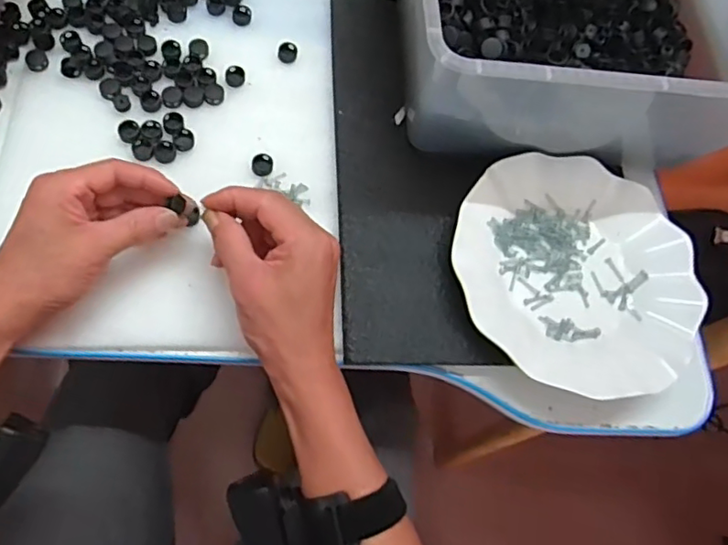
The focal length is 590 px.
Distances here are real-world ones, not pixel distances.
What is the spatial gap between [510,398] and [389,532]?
145mm

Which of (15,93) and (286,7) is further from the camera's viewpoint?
(286,7)

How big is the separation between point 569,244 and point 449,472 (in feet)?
3.39

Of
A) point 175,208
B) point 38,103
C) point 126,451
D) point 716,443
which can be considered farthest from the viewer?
point 716,443

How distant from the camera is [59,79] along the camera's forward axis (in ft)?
1.50

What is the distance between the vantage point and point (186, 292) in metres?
0.43

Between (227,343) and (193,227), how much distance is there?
3.51 inches

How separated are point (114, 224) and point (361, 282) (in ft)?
0.59

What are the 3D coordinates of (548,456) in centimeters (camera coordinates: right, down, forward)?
(35.7, 35.5, 127.5)

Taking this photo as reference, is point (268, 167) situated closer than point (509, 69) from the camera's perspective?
No

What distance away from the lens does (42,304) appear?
1.158 feet

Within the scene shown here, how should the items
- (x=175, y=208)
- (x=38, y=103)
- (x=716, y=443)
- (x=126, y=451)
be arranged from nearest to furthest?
1. (x=175, y=208)
2. (x=38, y=103)
3. (x=126, y=451)
4. (x=716, y=443)

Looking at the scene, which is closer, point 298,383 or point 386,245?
point 298,383

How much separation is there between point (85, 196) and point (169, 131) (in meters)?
0.11

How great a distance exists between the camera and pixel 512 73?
355 mm

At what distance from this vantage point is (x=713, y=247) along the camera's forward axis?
140.5 centimetres

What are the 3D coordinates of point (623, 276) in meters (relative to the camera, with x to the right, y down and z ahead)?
(0.198, 0.000, 0.487)

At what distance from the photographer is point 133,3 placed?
483 millimetres

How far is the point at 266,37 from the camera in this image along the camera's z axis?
50.6 centimetres

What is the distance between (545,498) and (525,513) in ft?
0.18

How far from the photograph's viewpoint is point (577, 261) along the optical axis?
0.48 metres

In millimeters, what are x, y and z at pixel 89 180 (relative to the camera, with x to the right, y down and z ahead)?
(-178, -60, 362)

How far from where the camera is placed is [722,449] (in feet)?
3.68
